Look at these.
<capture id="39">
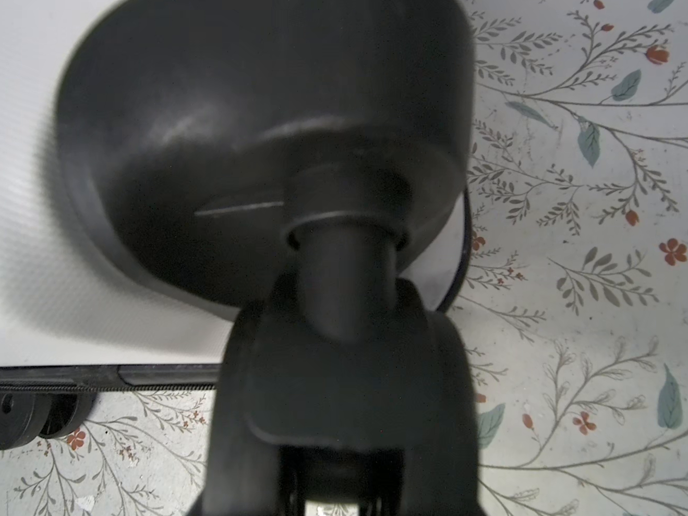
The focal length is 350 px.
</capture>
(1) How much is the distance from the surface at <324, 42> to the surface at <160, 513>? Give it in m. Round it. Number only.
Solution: 0.31
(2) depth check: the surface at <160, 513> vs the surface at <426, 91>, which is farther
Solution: surface at <160, 513>
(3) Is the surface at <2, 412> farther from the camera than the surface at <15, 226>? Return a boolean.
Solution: true
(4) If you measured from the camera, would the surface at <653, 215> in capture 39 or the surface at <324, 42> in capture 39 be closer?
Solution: surface at <324, 42> in capture 39
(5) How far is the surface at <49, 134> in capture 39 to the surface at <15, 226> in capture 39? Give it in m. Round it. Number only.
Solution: 0.02
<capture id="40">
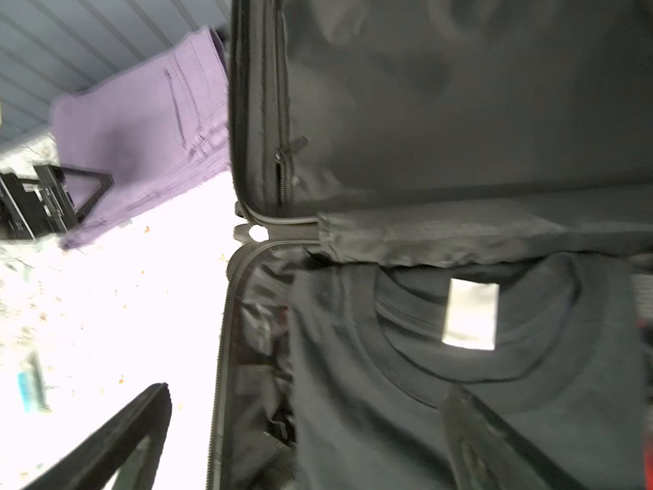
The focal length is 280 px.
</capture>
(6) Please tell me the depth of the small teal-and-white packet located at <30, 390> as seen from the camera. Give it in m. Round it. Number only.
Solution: 0.39
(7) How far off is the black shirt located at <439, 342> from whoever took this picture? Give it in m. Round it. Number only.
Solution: 0.22
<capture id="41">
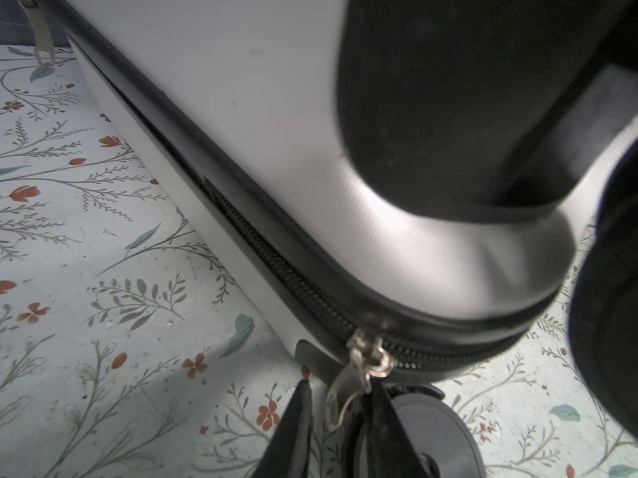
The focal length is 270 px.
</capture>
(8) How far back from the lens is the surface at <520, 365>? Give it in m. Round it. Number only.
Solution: 0.20
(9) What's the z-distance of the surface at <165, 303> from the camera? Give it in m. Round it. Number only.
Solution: 0.18
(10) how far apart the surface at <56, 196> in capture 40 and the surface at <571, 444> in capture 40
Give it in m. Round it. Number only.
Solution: 0.47
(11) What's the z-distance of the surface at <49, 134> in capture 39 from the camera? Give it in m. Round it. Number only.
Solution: 0.07
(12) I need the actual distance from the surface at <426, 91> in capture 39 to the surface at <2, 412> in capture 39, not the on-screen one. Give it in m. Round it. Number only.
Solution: 0.34
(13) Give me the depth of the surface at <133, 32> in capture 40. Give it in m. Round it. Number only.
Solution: 0.41
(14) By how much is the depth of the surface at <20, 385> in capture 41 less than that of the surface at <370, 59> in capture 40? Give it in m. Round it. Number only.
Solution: 0.13
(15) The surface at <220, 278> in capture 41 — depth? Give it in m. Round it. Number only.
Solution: 0.20
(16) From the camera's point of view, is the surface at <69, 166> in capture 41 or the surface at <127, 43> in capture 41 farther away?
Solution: surface at <69, 166> in capture 41
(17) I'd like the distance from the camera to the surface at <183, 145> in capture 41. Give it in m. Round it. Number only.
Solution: 0.10
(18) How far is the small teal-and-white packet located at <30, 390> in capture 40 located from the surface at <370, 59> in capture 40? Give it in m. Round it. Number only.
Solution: 0.63
